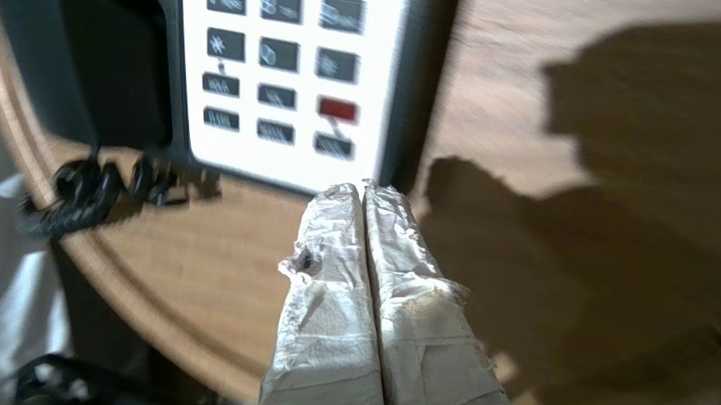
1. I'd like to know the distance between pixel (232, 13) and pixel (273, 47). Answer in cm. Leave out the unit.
1.6
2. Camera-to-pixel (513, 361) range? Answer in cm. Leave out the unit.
18.1
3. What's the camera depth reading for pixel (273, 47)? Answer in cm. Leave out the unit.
14.9
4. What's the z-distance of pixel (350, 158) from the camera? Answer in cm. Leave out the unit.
15.5
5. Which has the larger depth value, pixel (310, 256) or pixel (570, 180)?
pixel (570, 180)
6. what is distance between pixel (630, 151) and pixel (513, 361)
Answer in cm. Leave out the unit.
8.0
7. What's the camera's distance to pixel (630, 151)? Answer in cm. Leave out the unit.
15.6
